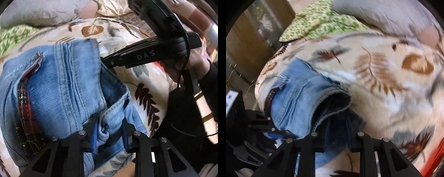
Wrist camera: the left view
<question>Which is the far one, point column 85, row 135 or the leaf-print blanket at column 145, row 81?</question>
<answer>the leaf-print blanket at column 145, row 81</answer>
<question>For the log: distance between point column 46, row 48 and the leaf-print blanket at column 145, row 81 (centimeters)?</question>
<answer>approximately 22.4 cm</answer>
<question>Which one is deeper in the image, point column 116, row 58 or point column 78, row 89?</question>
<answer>point column 116, row 58</answer>
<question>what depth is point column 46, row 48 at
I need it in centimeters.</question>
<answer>approximately 9.0 cm</answer>
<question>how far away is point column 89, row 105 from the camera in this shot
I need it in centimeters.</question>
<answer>approximately 10.5 cm</answer>
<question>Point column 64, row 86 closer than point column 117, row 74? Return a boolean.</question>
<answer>true</answer>
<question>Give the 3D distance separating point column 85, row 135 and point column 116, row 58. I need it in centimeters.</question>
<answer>approximately 10.9 cm</answer>
